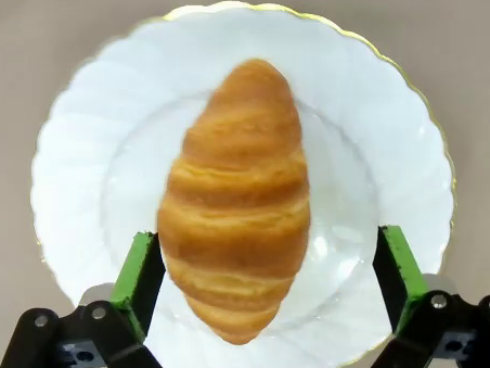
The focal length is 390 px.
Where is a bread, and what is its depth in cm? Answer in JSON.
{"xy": [236, 211], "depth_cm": 15.1}
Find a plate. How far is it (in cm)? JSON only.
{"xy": [77, 178], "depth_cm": 18.8}
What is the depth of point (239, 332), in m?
0.184
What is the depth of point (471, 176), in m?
0.190
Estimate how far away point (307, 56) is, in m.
0.166
